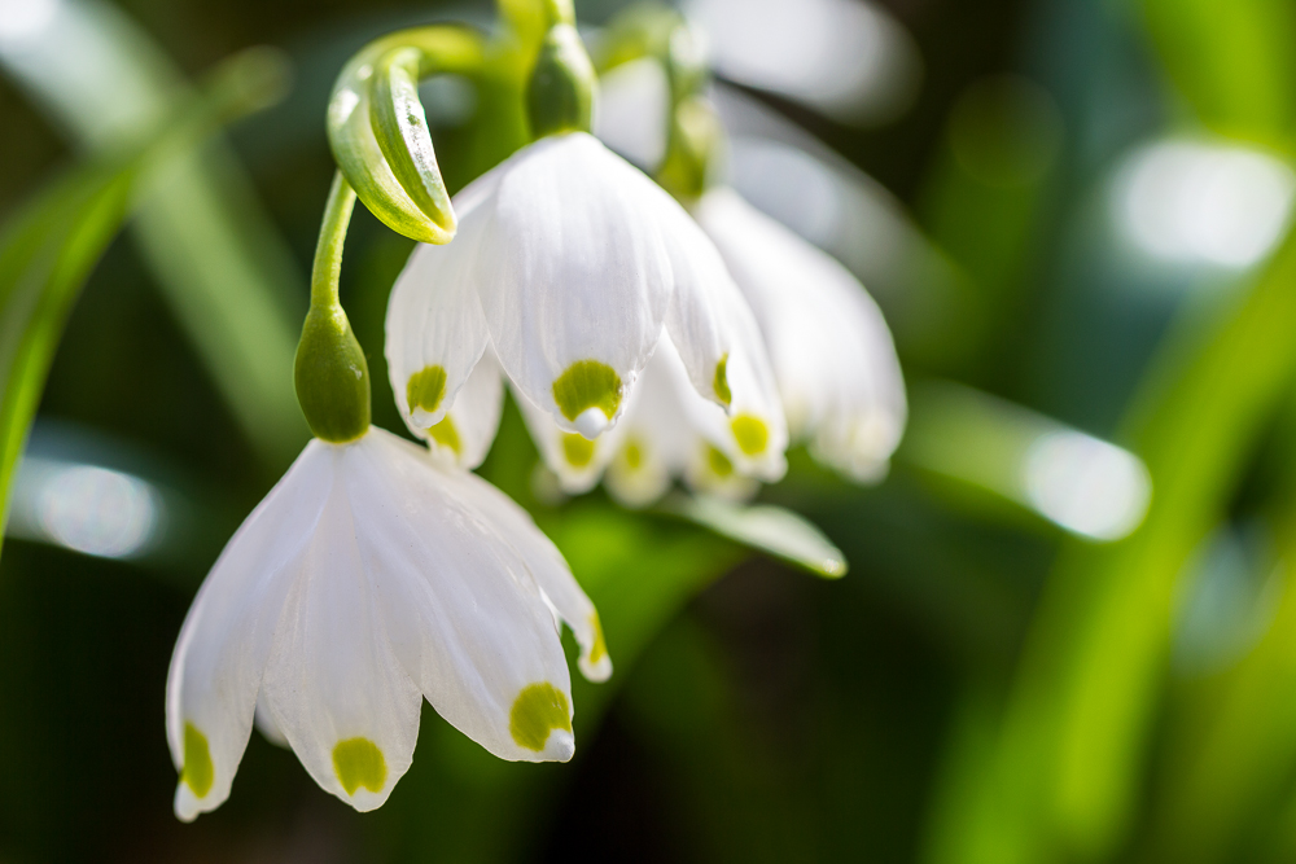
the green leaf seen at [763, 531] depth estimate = 0.120 m.
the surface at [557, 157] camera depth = 0.099 m.
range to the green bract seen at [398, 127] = 0.090 m.
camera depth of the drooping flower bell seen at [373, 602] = 0.090 m.
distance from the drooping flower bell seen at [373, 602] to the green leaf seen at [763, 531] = 0.037 m.
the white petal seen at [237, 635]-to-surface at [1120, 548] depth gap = 0.070 m.
